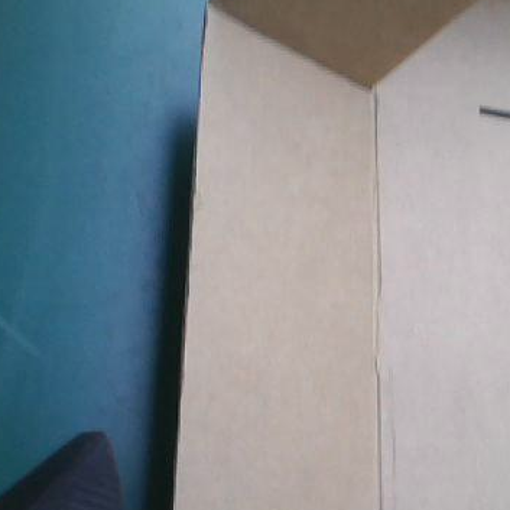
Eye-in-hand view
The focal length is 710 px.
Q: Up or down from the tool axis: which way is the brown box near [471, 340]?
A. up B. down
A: B
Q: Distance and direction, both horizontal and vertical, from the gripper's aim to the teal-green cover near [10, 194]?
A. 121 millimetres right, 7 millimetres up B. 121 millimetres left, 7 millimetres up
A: B
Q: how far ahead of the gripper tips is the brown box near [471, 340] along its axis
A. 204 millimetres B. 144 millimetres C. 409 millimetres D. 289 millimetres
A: A
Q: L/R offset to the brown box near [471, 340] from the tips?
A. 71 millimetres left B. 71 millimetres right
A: B
